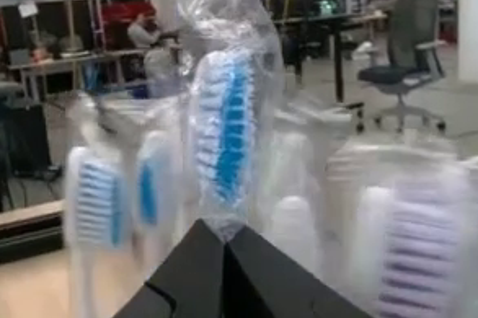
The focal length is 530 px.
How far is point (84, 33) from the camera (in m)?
5.503
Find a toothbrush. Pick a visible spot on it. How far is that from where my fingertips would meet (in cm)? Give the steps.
Where the fingertips would meet: at (222, 240), depth ≈ 10.9 cm
Toothbrush: at (95, 214), depth ≈ 15.0 cm
Forward = object depth - fingertip depth = 15.0 - 10.9 = 4.1 cm
Right of the fingertips ≈ -3.2 cm
Down from the fingertips ≈ 0.0 cm
Distance = sqrt(forward^2 + right^2 + down^2) = sqrt(4.1^2 + (-3.2)^2 + 0.0^2) = 5.2 cm
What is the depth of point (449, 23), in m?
5.670
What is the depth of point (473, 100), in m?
4.958
